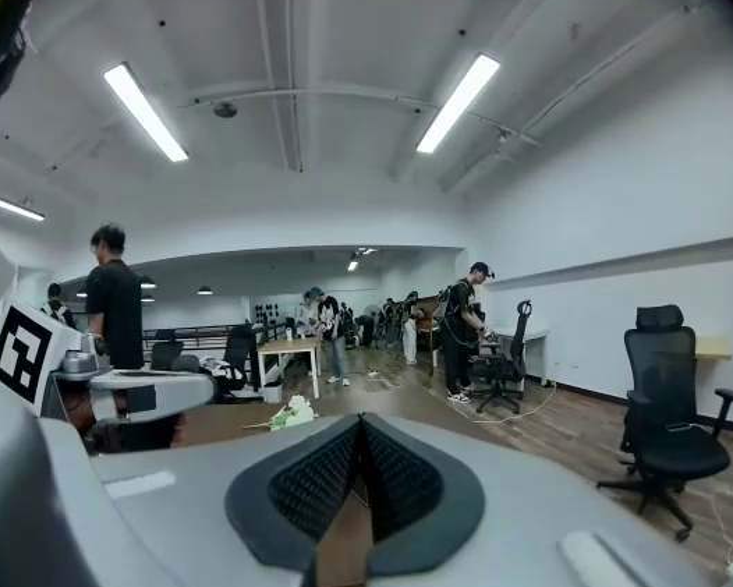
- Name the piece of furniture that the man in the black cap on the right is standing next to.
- A black office chair
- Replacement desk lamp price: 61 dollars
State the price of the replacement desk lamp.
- 61 dollars
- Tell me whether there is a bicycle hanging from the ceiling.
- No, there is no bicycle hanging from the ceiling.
- Please report the distance between the lens and the flower at x=290, y=412. (Unit: m) Round it. Format: JSON
- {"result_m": 0.6}
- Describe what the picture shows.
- A wide-angle view over a gripper's dark textured fingers shows a white flower on a brown surface, with several people, tables and black office chairs in a large white-walled room with a wood-look floor.
